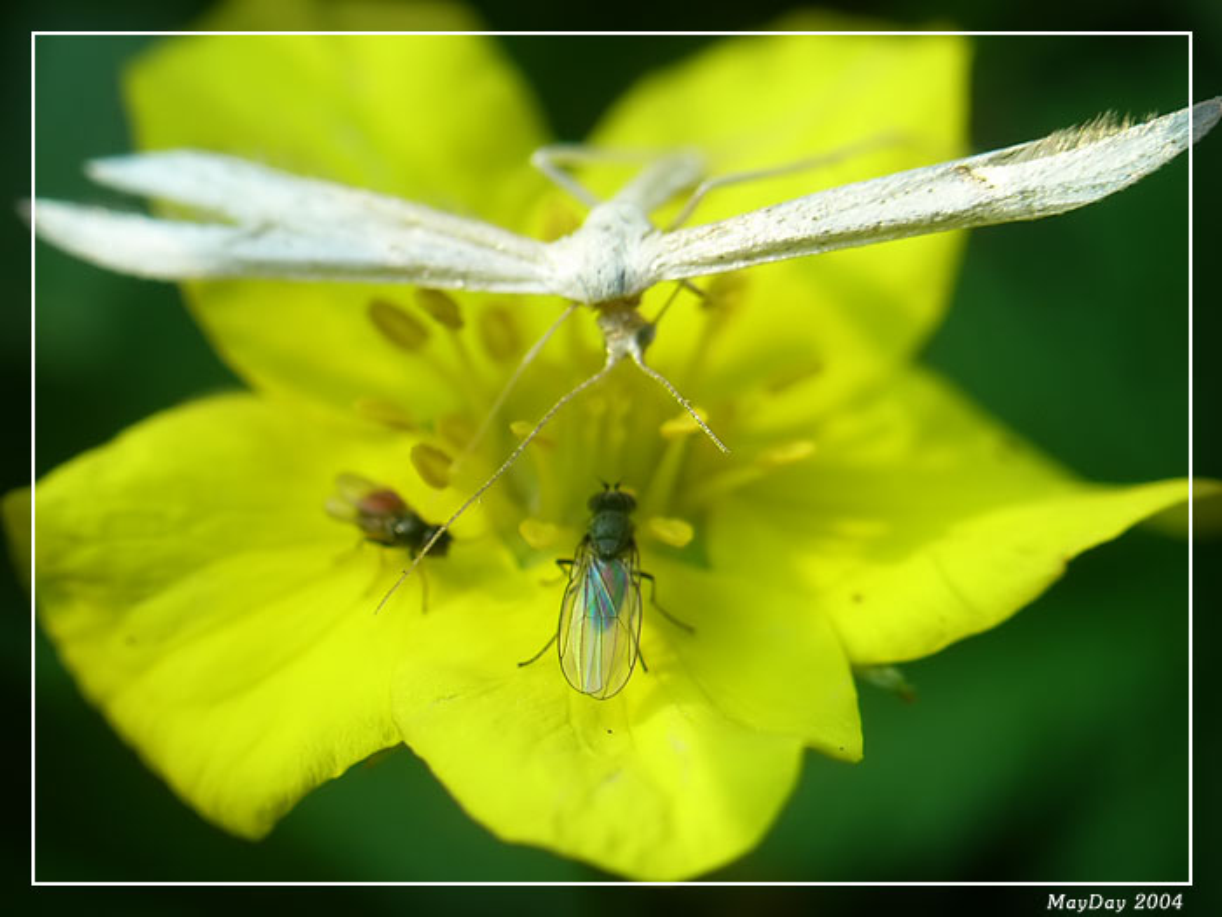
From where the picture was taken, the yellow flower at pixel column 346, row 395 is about four centimetres away.
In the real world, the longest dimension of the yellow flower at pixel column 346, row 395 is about two centimetres.
